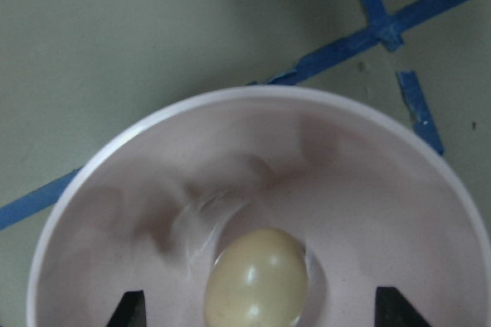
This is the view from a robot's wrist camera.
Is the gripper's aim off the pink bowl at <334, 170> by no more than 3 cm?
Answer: no
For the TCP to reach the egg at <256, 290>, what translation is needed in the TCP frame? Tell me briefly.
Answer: Move 0.1 cm to the left, 0.7 cm up and 0.5 cm back.
